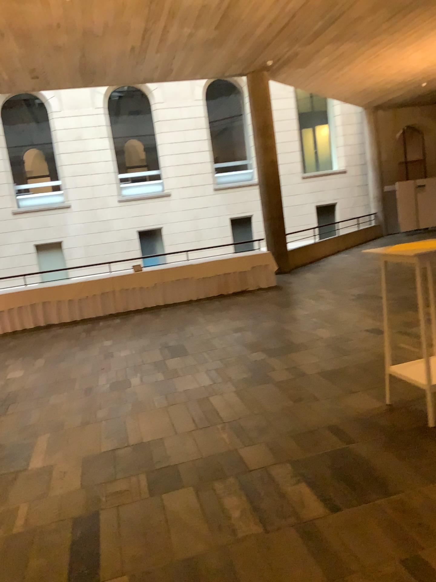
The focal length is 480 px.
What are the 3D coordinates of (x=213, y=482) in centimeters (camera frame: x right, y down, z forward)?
(-2, 117, 286)

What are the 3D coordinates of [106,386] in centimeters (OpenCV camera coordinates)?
(-111, 103, 487)

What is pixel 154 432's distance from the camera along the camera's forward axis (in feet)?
12.0

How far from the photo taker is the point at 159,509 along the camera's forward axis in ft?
8.74

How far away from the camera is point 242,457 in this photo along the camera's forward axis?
3.11 m

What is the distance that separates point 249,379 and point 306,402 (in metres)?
0.80

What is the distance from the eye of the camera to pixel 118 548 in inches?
94.6

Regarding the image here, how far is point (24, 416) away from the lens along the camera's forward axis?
435 cm

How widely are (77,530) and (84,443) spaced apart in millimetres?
1072

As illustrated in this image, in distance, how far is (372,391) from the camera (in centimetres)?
384

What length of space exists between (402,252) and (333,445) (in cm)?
135

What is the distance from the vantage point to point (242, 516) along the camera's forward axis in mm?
2506

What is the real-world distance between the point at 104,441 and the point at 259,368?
174 cm

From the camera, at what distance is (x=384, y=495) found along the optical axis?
8.23 ft

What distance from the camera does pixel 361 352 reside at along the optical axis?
4.74 metres

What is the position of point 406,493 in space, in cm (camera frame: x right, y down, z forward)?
(98, 108, 250)
